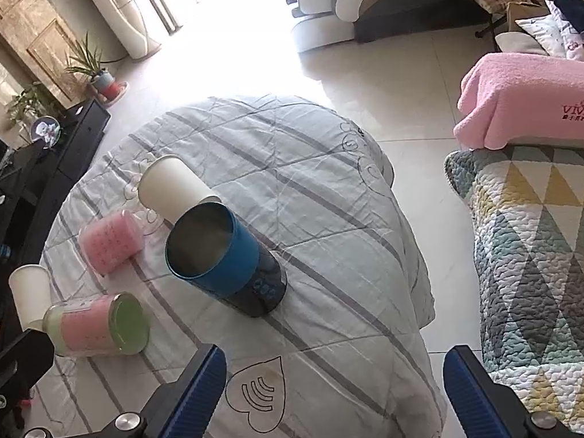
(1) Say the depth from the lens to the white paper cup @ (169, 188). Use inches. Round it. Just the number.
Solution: 14
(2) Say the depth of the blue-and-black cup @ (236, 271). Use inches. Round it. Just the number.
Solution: 10
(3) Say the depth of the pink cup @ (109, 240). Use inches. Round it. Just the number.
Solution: 14
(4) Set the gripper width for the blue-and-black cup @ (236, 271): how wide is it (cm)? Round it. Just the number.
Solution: 6
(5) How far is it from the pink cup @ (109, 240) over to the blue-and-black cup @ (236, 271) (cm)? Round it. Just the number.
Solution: 22
